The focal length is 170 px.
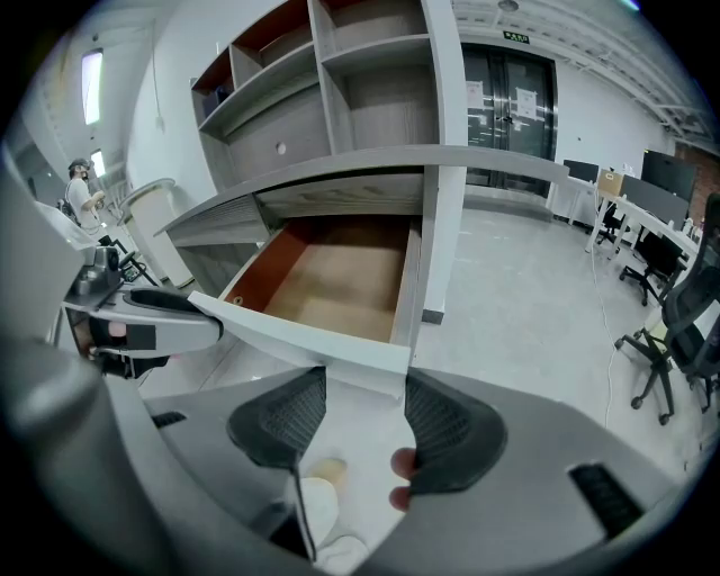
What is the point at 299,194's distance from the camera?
170 millimetres

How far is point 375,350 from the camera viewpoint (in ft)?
0.284

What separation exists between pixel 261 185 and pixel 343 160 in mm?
79

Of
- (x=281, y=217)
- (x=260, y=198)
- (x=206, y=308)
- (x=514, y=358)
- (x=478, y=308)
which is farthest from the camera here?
(x=478, y=308)

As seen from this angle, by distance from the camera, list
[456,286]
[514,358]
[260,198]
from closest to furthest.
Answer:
[260,198]
[514,358]
[456,286]

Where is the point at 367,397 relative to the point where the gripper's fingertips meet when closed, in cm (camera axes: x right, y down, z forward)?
(2.3, 36.8, 47.4)

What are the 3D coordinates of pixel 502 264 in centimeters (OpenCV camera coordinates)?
(103.8, -16.5, 105.9)

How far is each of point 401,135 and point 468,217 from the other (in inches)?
74.61

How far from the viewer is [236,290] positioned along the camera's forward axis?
16.4 cm

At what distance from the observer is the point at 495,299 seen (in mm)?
837

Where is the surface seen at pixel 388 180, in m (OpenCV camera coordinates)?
(0.022, -0.091, 0.131)

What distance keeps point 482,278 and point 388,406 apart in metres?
0.950

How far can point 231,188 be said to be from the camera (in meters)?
0.130

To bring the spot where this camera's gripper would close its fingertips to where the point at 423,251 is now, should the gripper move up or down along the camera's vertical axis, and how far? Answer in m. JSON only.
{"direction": "up", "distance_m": 0.086}

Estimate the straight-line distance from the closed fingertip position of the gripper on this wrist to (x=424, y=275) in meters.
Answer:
0.112

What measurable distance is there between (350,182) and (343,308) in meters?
0.136

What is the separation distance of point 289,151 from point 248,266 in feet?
1.891

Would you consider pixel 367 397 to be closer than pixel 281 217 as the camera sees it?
No

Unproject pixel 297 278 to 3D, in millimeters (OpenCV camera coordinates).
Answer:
(-93, -12, 231)

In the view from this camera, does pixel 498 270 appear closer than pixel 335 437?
No

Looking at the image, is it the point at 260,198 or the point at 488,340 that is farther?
the point at 488,340

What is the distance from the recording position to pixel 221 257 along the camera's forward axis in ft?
1.991

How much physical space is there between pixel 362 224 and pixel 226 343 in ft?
3.302

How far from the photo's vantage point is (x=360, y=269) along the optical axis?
0.224m

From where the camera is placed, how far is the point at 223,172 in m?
0.533

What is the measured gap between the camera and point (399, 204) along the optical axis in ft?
0.495

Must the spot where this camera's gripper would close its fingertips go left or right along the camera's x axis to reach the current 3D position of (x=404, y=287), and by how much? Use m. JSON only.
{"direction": "right", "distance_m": 0.041}
